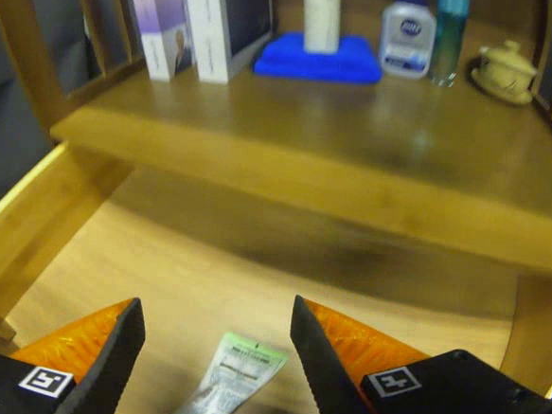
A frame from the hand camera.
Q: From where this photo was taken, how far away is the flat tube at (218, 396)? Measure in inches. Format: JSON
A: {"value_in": 7.1}
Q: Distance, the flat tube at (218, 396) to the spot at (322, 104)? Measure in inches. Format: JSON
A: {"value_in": 11.2}
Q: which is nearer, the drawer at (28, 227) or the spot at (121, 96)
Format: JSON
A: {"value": "drawer at (28, 227)"}
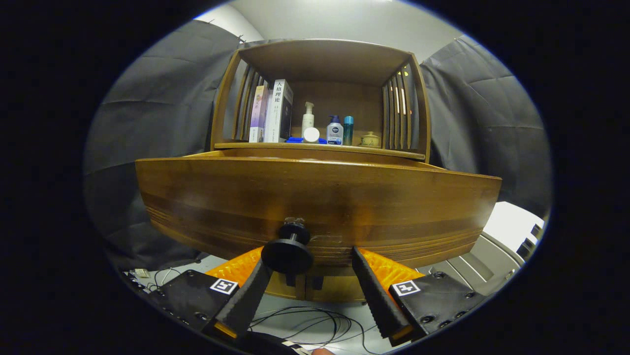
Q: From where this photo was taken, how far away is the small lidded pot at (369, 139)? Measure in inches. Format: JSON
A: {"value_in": 22.5}
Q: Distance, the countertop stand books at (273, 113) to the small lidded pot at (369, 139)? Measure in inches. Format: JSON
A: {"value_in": 14.3}
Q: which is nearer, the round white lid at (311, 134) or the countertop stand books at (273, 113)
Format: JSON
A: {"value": "round white lid"}
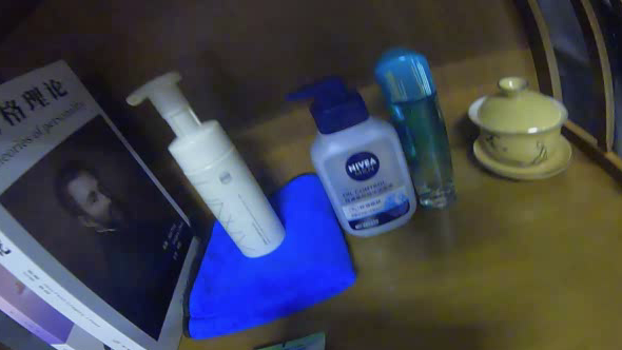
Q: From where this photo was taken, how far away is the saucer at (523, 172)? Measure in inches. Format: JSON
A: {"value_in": 9.7}
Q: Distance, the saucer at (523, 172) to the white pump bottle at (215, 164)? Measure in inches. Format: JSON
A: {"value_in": 9.5}
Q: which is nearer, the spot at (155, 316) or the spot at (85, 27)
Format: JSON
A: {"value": "spot at (155, 316)"}
